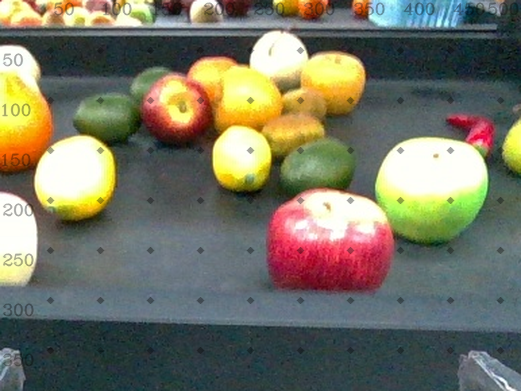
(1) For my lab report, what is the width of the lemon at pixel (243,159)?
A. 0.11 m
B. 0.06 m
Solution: B
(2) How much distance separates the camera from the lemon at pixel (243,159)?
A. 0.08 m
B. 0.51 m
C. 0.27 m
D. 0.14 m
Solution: B
